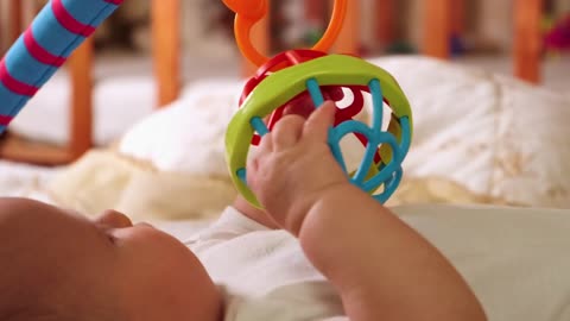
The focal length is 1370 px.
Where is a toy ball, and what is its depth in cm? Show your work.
Position in the image: (318, 88)
Edges: (242, 102), (411, 128)
Span in pixels = √((411 − 242)² + (128 − 102)²) = 171 px
Physical span ≈ 10.0 cm
Depth = focal length × physical span ÷ span in pixels = 1370 × 10.0 ÷ 171 = 80.1 cm
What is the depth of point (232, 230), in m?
0.982
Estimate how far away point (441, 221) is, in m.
0.877
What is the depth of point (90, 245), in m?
0.818
